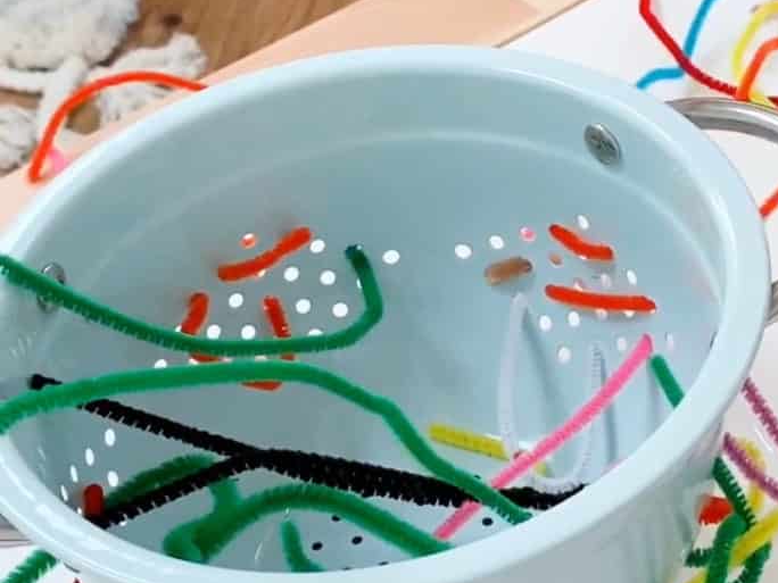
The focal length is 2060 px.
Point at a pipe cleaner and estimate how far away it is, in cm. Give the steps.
Location: (304, 463)
Edge pixels: (30, 383), (555, 505)
Size in pixels = sqrt((555 - 30)**2 + (505 - 383)**2) = 539 px
Real size ~ 15.9 cm
Distance from the camera = focal length * real size / size in pixels = 2060 * 15.9 / 539 = 60.8 cm
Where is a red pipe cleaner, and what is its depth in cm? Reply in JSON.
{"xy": [671, 40], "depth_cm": 83.0}
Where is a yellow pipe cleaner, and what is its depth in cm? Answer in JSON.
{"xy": [738, 554], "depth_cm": 63.1}
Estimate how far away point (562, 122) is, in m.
0.626
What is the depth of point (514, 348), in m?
0.705
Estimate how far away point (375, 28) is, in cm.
86.5
